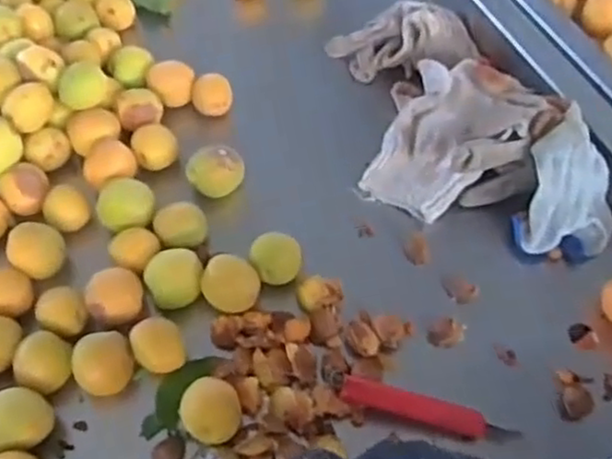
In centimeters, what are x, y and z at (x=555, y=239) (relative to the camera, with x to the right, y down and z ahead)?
(18.3, 0.5, 55.8)

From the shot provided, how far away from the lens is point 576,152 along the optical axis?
0.558 m

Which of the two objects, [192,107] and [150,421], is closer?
[150,421]

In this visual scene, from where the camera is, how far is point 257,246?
527mm

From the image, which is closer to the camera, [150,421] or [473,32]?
[150,421]

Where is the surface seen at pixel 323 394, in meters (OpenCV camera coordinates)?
(0.008, 0.113, 0.488)

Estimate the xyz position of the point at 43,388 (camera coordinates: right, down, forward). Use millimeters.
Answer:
(-188, 113, 468)

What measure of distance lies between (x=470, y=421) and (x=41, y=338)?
30.1 centimetres

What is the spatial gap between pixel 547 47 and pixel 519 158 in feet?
0.430

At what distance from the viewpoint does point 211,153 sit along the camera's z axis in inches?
22.06

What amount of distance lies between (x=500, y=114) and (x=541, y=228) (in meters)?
0.096

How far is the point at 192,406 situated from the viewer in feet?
1.512

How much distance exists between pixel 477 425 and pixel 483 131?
0.752ft

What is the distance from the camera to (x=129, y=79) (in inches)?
24.56

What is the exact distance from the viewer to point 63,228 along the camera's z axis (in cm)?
54.4

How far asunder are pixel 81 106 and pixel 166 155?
9.1cm

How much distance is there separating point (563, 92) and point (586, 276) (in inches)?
6.09

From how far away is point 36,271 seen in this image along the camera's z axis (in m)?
0.514

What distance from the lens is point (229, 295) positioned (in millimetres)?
515

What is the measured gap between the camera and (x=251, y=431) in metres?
0.468
